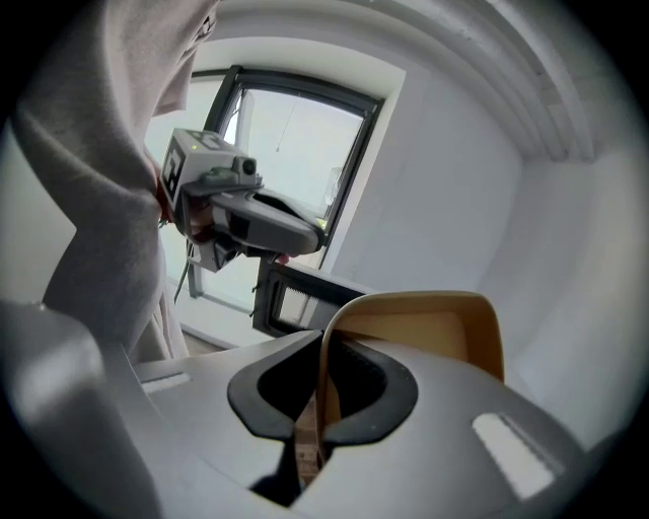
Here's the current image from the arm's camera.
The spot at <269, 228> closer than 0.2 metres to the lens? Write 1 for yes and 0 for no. 1
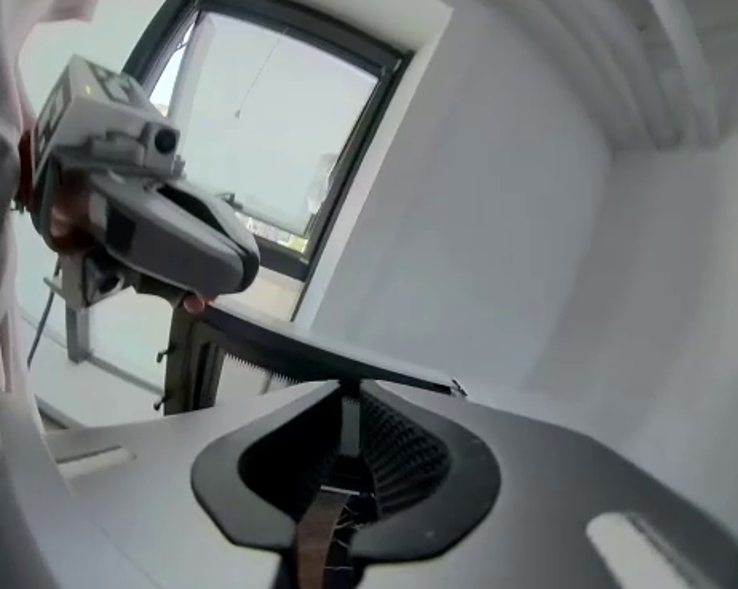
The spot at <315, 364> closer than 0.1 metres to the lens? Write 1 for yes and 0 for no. 0
